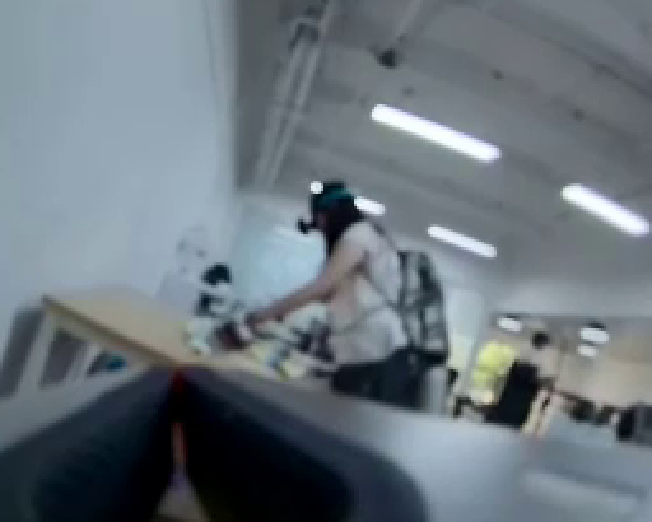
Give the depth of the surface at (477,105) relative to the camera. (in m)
4.143 meters

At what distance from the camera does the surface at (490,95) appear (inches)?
151.5 inches

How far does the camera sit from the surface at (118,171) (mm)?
1256 millimeters

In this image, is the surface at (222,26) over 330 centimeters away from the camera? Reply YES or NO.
NO

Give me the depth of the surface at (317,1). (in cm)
241.5 centimeters

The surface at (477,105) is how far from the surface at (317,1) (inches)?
94.8 inches

